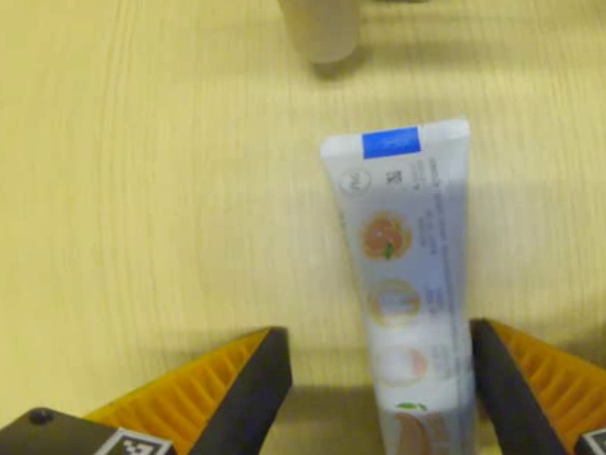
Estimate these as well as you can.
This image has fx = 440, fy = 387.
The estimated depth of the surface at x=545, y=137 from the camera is 6 in.
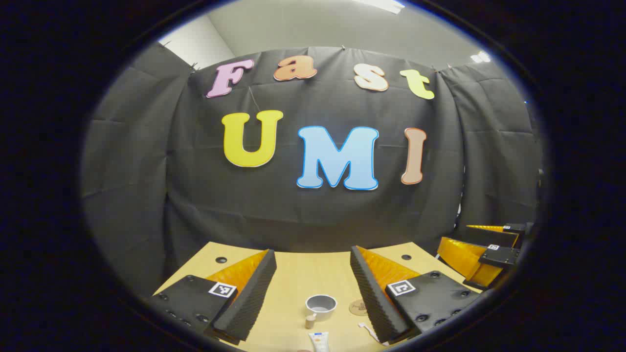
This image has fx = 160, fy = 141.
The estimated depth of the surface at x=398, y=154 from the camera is 28 in.
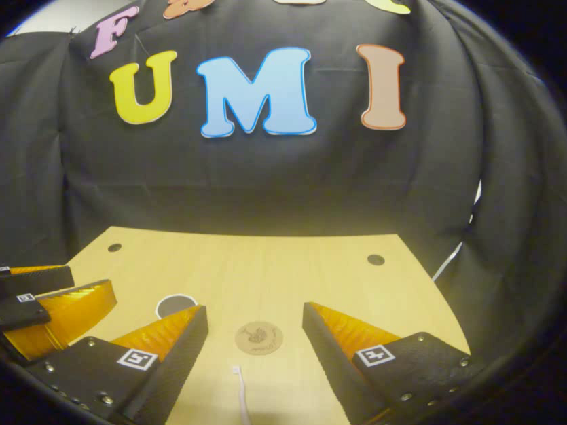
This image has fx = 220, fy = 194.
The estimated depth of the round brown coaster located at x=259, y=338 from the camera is 14 in.
